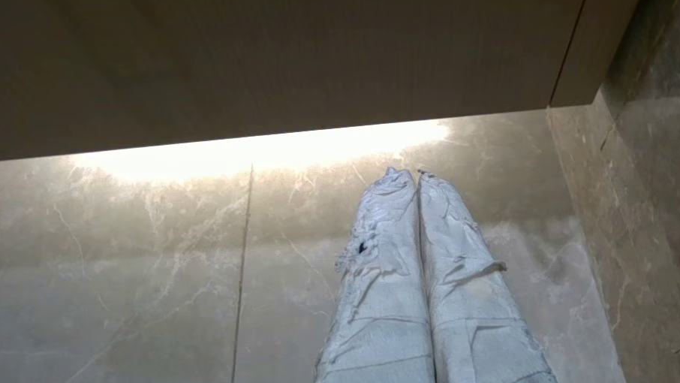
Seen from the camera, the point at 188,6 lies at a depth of 530 mm.
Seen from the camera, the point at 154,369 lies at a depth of 763 mm.
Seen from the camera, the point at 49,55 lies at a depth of 583 mm.
